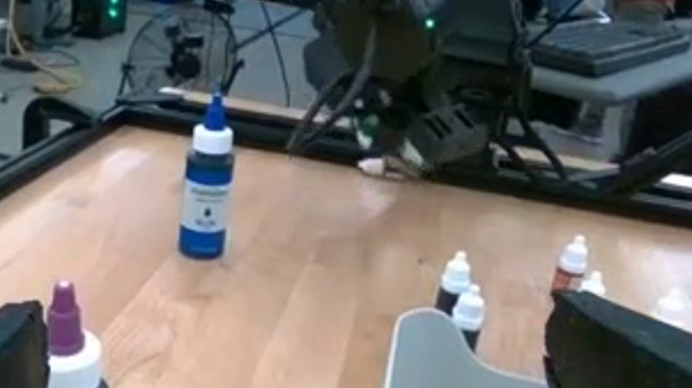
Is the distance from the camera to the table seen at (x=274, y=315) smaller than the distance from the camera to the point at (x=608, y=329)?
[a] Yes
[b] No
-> b
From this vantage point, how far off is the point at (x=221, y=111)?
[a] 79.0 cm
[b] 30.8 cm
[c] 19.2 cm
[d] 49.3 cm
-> d
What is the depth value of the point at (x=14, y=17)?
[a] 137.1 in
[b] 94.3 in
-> a
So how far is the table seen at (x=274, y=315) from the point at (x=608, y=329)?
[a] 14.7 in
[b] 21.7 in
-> a
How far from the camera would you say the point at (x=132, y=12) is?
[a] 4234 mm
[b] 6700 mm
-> a
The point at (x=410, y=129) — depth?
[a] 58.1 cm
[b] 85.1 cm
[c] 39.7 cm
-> a
